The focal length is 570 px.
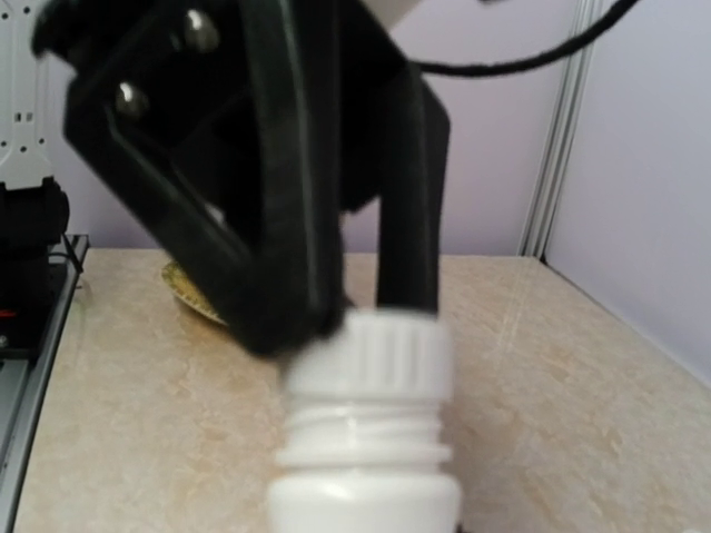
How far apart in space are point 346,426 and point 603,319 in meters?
0.758

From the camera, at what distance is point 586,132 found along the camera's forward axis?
34.80 inches

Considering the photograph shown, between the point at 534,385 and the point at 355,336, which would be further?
the point at 534,385

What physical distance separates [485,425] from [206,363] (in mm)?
265

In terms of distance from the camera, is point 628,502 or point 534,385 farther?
point 534,385

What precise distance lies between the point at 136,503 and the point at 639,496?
393mm

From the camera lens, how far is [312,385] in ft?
0.268

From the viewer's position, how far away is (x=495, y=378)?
22.55 inches

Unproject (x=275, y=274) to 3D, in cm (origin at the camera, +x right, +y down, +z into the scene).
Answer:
(-1.2, 0.1, 8.4)

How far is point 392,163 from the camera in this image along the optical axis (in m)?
0.126

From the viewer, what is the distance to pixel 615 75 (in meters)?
0.813

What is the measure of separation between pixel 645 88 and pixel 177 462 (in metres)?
0.776

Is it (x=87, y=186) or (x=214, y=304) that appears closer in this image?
(x=214, y=304)

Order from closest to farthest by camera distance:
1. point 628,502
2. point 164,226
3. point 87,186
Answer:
point 164,226
point 628,502
point 87,186

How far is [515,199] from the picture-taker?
0.971 metres

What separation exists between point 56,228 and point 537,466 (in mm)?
490

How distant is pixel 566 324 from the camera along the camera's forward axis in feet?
2.374

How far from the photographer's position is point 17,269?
507 mm

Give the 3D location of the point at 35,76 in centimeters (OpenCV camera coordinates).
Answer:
(-27.0, -16.1, 42.7)

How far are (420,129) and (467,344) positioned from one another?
531 mm

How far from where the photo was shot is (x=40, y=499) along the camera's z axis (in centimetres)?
33.7

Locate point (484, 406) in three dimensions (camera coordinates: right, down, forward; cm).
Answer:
(12.3, 13.3, 52.4)

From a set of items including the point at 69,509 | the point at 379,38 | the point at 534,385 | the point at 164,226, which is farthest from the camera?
the point at 534,385
